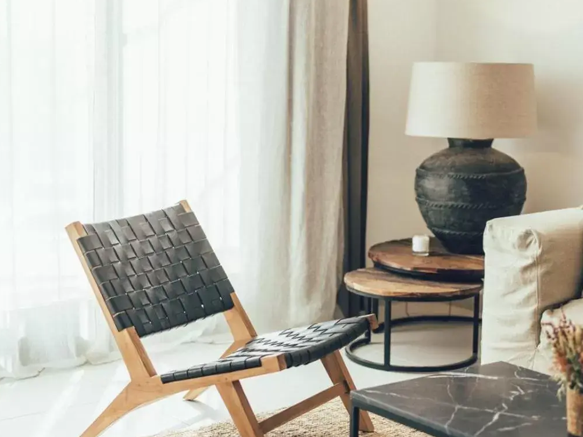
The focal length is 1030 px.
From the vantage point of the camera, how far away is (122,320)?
3.11 meters

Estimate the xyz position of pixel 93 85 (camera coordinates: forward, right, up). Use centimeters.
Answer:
(396, -76, 51)

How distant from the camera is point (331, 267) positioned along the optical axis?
470 cm

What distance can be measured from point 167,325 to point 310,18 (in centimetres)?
178

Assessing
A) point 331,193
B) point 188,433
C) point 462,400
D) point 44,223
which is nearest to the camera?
point 462,400

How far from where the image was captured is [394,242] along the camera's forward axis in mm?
4625

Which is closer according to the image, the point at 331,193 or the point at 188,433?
the point at 188,433

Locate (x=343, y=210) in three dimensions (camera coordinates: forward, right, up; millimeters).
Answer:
(4776, 240, 39)

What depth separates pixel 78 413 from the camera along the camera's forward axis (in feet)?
11.5

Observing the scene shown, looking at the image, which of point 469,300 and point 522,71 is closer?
point 522,71

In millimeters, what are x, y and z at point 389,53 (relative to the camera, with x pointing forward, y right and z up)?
(4954, 465, 789)

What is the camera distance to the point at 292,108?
451cm

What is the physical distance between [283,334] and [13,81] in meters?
1.40

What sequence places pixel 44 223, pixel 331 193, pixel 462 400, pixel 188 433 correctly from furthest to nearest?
pixel 331 193, pixel 44 223, pixel 188 433, pixel 462 400

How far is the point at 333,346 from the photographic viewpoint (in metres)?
3.00

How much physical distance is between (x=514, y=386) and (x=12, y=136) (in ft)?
6.68

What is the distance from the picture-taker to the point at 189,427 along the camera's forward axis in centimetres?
335

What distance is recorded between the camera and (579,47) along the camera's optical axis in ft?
14.4

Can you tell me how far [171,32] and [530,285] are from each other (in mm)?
1784

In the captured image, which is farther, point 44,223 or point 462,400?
point 44,223

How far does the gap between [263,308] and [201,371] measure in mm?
1670

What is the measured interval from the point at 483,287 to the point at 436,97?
0.80m

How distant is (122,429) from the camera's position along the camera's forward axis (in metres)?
3.36
